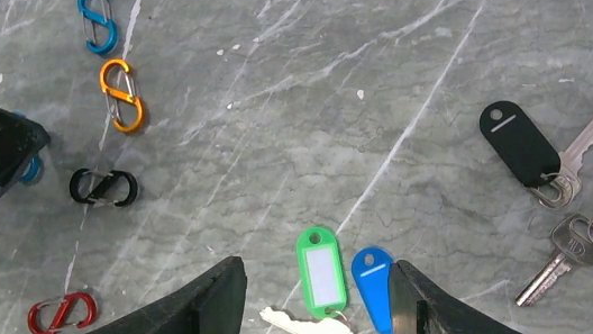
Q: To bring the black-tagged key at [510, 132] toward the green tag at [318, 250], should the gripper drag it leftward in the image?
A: Yes.
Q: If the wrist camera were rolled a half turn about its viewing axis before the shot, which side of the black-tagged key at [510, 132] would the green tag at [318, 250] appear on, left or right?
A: Right.
